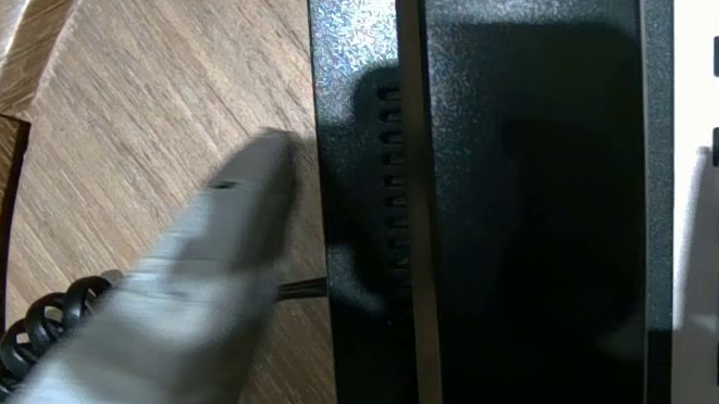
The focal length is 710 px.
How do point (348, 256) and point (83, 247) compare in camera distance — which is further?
point (83, 247)

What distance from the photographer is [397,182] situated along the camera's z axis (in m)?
0.14

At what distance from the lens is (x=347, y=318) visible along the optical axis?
143 millimetres

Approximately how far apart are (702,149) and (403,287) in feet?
0.20

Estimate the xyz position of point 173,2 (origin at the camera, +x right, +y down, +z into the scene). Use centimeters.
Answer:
(-4.8, -5.2, 19.1)

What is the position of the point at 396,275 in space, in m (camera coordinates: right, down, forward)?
(0.008, 0.015, 0.139)

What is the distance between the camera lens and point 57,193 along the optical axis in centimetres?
19.4

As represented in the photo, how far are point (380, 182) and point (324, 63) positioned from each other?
2.5 centimetres

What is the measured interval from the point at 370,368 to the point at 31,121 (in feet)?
0.37

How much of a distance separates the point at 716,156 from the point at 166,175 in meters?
0.14

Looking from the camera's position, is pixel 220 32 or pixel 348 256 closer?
pixel 348 256

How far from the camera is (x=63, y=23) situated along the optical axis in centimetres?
18.9

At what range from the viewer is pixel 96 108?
19.4 cm

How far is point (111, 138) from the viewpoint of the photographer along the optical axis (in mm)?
195

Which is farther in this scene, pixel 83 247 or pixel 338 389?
pixel 83 247

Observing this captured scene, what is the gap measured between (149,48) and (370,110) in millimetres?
82

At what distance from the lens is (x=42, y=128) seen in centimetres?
19.2

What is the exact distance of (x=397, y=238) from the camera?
0.14m

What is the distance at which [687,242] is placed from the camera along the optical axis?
119 millimetres

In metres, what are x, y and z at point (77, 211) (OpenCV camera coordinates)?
(-0.073, 0.003, 0.195)

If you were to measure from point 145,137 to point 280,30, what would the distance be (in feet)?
0.15
